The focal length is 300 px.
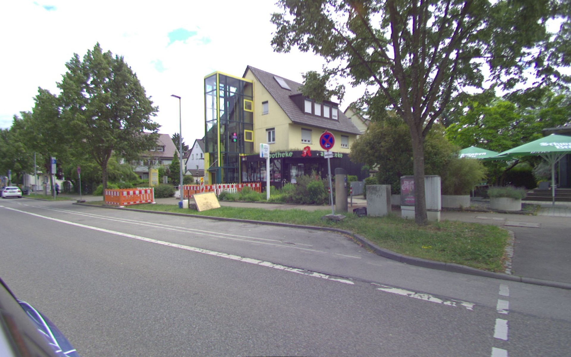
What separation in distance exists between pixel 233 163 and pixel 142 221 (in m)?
15.0

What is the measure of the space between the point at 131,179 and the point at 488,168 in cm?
3999

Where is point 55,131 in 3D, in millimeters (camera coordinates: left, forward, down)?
(16012, 21023, -3151)

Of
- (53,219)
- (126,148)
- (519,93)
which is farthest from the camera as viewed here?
(126,148)

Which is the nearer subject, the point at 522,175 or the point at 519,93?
the point at 519,93

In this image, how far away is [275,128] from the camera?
1039 inches

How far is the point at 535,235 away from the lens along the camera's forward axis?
23.2 ft

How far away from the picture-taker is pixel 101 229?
10.0 meters

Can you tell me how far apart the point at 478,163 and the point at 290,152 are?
13152mm

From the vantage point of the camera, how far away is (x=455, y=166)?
11.8 m

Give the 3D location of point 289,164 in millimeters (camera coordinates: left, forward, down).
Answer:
(-643, 23803, -1009)

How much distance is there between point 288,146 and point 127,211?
13.3 m

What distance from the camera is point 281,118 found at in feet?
84.6

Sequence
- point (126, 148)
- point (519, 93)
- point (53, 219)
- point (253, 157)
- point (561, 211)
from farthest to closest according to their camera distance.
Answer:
point (253, 157), point (126, 148), point (53, 219), point (561, 211), point (519, 93)

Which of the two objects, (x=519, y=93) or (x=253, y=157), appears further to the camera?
(x=253, y=157)

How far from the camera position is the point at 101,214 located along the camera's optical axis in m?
15.4

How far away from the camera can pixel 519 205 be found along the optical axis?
10.8 m

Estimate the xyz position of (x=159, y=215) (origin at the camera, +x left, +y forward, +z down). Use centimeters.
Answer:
(595, 1458, 181)

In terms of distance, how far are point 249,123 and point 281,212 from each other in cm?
1699

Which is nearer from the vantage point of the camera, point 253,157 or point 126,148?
point 126,148

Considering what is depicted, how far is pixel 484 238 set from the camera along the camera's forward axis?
6.51 meters

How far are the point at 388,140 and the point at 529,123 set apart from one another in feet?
45.2

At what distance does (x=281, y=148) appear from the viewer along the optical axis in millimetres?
25834
